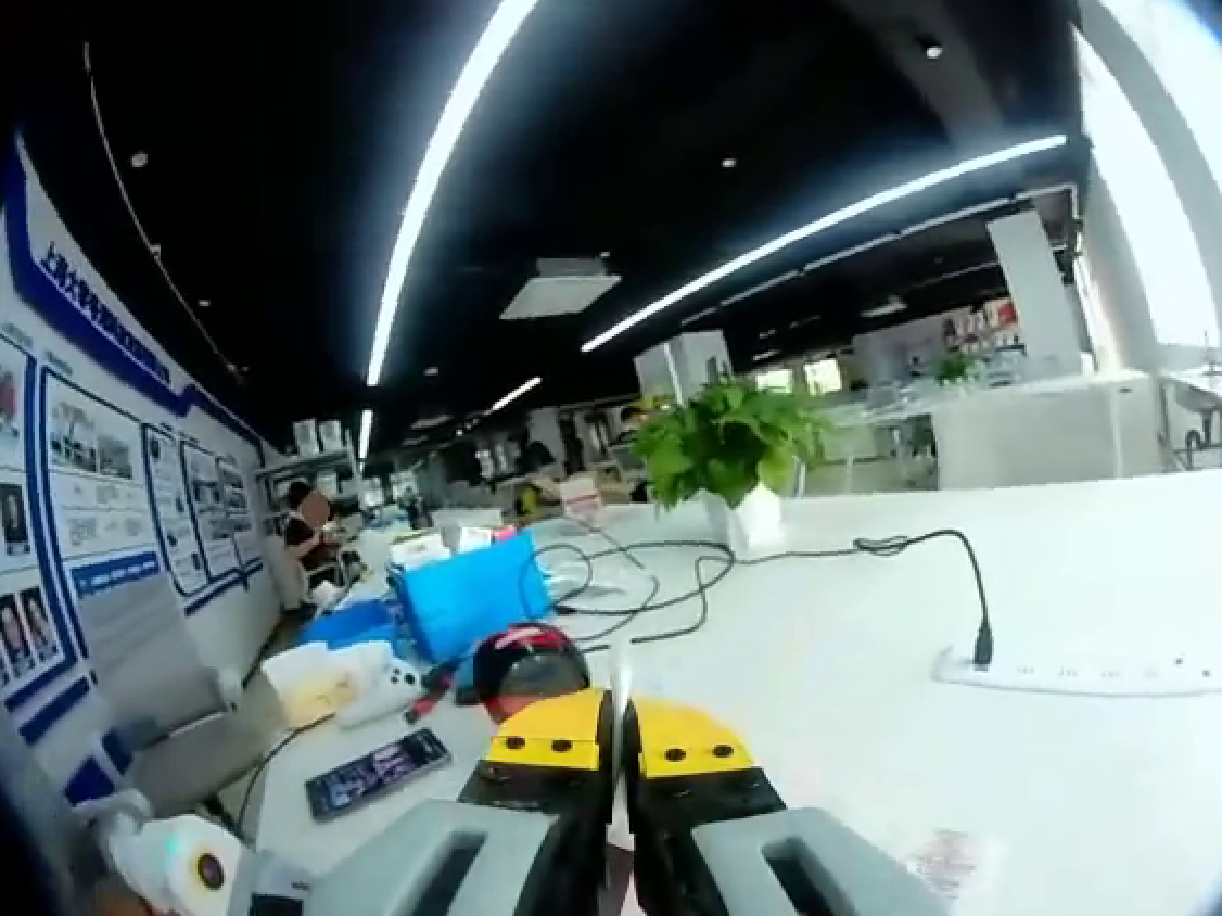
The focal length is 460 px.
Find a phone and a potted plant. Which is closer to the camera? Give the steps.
Phone: at (374, 773), depth ≈ 31.8 cm
Potted plant: at (732, 448), depth ≈ 75.3 cm
Comparison: 31.8 < 75.3
Closer to the camera: phone
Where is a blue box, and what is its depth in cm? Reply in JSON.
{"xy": [478, 589], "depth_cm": 63.9}
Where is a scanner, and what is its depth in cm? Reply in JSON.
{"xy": [530, 660], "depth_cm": 30.8}
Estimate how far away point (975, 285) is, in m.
3.870
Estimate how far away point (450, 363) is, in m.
5.294
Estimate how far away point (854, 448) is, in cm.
372.1
